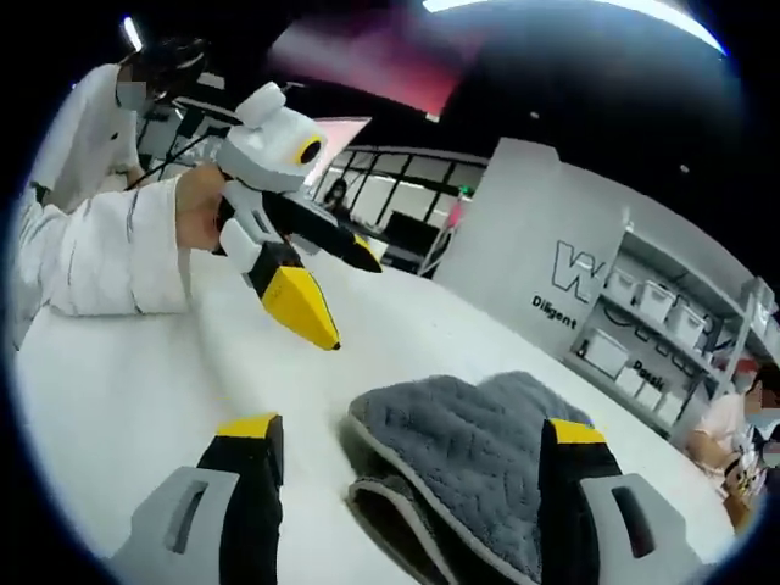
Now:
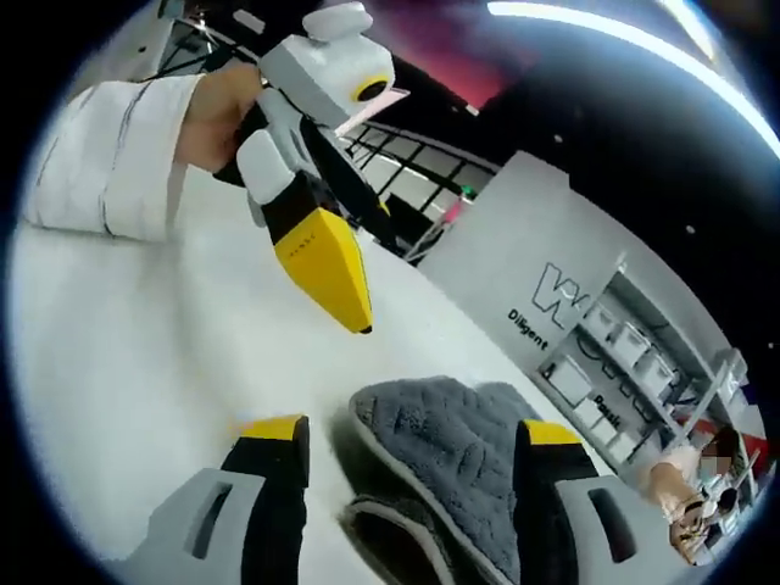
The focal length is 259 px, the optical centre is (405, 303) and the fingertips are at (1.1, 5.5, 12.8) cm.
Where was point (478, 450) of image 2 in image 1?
[465, 434]
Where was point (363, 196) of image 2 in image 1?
[338, 238]
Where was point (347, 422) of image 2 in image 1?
[347, 420]
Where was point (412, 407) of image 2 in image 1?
[400, 404]
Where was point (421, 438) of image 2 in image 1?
[409, 428]
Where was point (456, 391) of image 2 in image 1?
[449, 386]
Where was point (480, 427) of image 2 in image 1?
[473, 414]
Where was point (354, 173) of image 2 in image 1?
[324, 220]
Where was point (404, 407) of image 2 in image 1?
[392, 405]
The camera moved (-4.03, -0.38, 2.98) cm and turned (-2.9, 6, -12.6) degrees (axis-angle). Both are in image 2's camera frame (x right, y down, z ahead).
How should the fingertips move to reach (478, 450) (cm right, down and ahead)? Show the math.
Same point in image 1: (465, 434)
Lens distortion: too large to triangulate
Depth by eye: about 13.9 cm
Right of the camera: about 4.6 cm
Down from the camera: about 9.2 cm
From the fingertips = (right, down, depth) - fingertips = (4.6, 9.2, 13.9) - (1.1, 5.5, 12.8) = (3.5, 3.7, 1.1) cm
Is that point where the fingertips would close? no
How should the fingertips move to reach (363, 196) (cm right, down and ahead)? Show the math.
Same point in image 1: (338, 238)
Lens distortion: small
Corrected for the turn = (338, 238) rotated by (2.9, -6, 12.6) degrees = (325, 205)
Disparity in x = 325 - 363 = -38 px
Pixels from centre = 325 - 405 = -80 px
Depth = (focal length * move right - pixels from centre * move ahead) / disparity = (259 * (-4.03) - (-80) * 2.98) / (-38) = (-1043.77 - (-238.4)) / (-38) = -805.37 / (-38) = 21.2 cm
Right of the camera: about -3.6 cm
Down from the camera: about -9.4 cm
From the fingertips = (right, down, depth) - fingertips = (-3.6, -9.4, 21.2) - (1.1, 5.5, 12.8) = (-4.7, -14.9, 8.4) cm
Is that point where the fingertips would close? no
